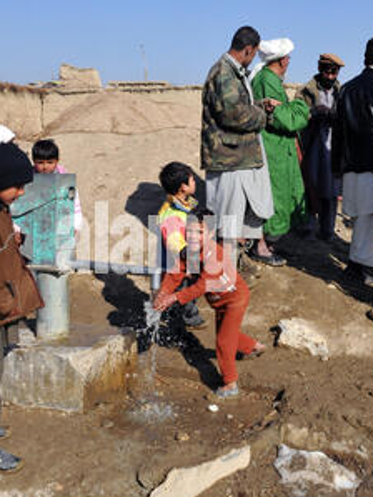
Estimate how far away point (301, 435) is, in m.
3.018
